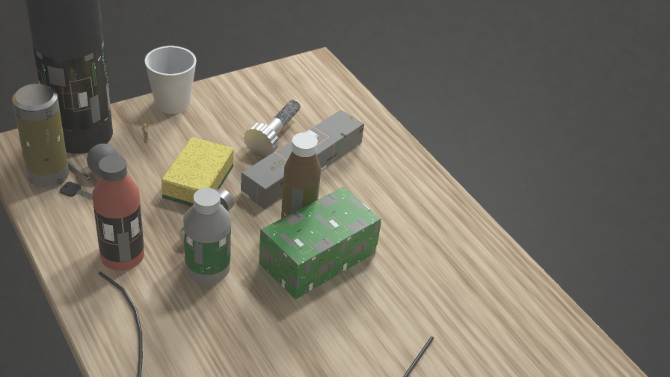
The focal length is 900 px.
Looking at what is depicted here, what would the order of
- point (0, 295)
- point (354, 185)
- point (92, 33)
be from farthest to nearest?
1. point (0, 295)
2. point (354, 185)
3. point (92, 33)

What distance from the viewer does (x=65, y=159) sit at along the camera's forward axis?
1167 mm

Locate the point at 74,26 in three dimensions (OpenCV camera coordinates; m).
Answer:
(-0.318, -0.197, 1.096)

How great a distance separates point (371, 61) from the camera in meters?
2.691

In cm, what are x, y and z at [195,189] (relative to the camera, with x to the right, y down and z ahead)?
(-17.8, 0.1, 114.9)

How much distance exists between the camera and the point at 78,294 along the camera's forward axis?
104.9 cm

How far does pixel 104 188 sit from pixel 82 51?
21.7 cm

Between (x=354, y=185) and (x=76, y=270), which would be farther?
(x=354, y=185)

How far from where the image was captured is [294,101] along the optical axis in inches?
51.28

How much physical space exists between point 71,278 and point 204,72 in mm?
1579

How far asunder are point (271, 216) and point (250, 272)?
0.101 m

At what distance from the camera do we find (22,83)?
8.101ft

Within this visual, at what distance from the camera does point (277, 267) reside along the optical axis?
42.18 inches

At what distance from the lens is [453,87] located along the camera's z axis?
2.629 meters

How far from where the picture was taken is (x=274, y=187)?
3.838ft

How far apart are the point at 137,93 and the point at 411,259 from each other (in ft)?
5.029

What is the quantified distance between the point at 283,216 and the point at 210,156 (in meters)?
0.141

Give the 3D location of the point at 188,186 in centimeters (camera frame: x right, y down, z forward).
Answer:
(-18.8, -0.2, 115.0)

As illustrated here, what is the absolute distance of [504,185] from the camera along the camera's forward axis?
2329 mm

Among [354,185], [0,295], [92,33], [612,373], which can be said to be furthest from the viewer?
[0,295]

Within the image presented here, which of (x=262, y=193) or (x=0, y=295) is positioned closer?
(x=262, y=193)

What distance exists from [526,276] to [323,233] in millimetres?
268

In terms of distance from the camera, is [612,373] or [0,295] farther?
[0,295]
